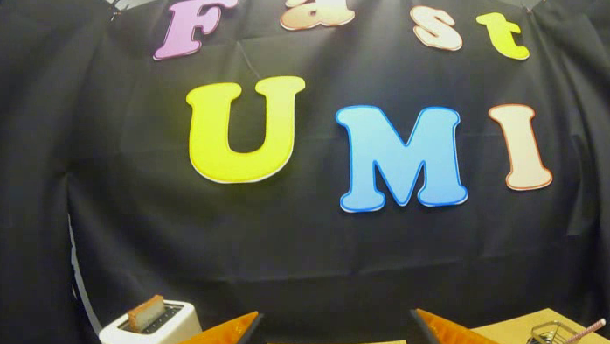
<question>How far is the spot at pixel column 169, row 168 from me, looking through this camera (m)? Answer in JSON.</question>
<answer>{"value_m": 0.657}</answer>
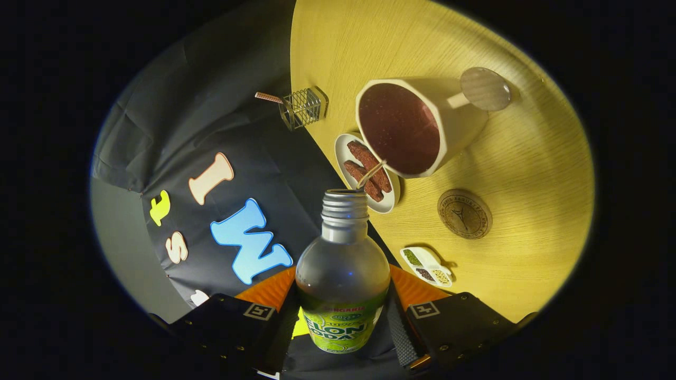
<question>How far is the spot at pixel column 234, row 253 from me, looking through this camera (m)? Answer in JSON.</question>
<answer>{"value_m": 0.557}</answer>
